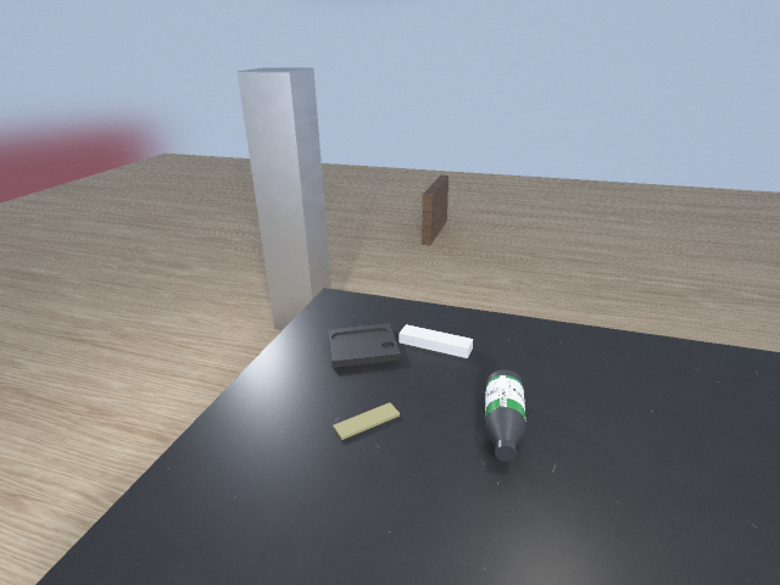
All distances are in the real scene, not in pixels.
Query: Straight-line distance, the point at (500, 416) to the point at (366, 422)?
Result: 21 cm
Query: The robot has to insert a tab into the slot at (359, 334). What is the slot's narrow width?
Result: 3 cm
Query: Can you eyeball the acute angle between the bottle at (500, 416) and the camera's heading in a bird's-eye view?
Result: 11°
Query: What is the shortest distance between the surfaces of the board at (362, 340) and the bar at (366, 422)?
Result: 13 cm
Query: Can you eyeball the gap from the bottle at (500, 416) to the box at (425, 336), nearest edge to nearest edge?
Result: 12 cm
